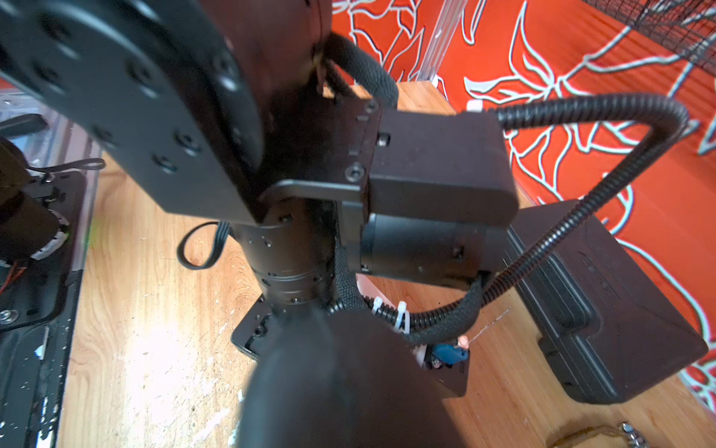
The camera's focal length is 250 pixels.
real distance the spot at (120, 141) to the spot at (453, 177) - 0.095 m.
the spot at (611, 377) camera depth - 0.272 m.
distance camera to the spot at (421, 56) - 0.688 m.
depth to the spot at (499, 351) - 0.332 m.
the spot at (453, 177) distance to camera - 0.081 m.
